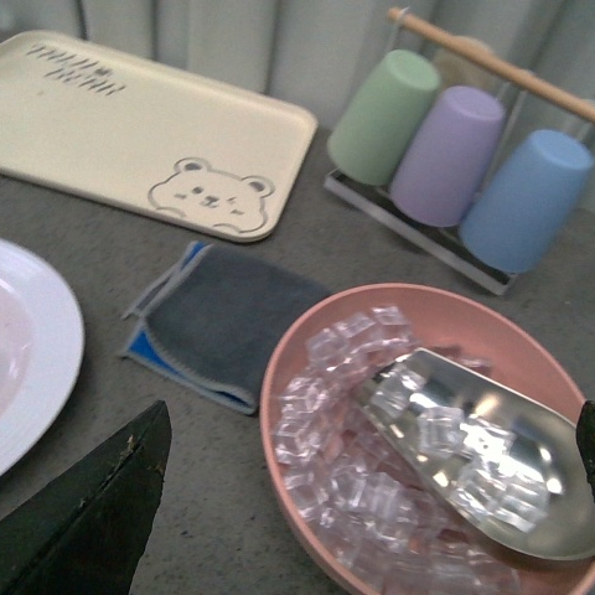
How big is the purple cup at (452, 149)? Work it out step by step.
Real size ≈ 12.0 cm
Edges: (417, 219), (482, 91)
Size in pixels = √((482 - 417)² + (219 - 91)²) = 144 px
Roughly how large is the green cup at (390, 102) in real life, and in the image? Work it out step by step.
Real size ≈ 12.3 cm
Edges: (349, 177), (417, 54)
Size in pixels = √((417 - 349)² + (177 - 54)²) = 141 px
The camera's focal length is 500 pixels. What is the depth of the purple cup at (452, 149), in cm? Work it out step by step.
Distance from the camera = focal length × real size / size in pixels = 500 × 12.0 / 144 = 41.7 cm
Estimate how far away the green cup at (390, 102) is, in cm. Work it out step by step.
Distance from the camera = focal length × real size / size in pixels = 500 × 12.3 / 141 = 43.6 cm
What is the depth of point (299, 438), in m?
0.28
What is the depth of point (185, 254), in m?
0.41
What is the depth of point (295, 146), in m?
0.59
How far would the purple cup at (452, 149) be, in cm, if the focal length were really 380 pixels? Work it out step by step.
Distance from the camera = focal length × real size / size in pixels = 380 × 12.0 / 144 = 31.7 cm
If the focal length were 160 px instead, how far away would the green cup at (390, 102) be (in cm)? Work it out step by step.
Distance from the camera = focal length × real size / size in pixels = 160 × 12.3 / 141 = 14.0 cm
